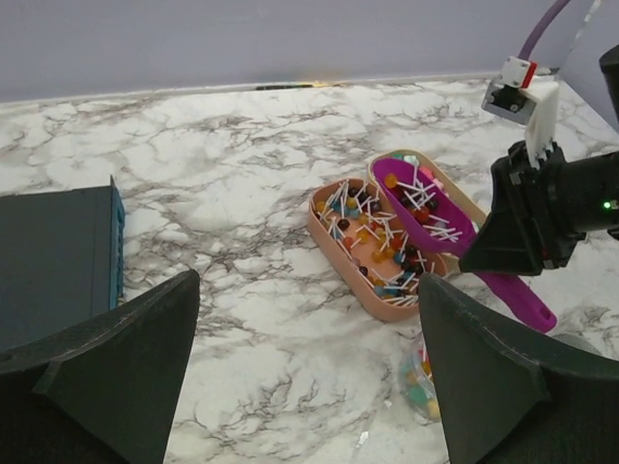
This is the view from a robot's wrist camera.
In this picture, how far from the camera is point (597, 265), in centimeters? 56.4
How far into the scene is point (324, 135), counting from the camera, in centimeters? 66.3
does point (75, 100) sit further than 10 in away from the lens yes
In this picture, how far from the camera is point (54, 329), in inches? 15.4
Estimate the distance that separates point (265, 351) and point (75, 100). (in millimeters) 488
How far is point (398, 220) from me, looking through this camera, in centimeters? 52.7
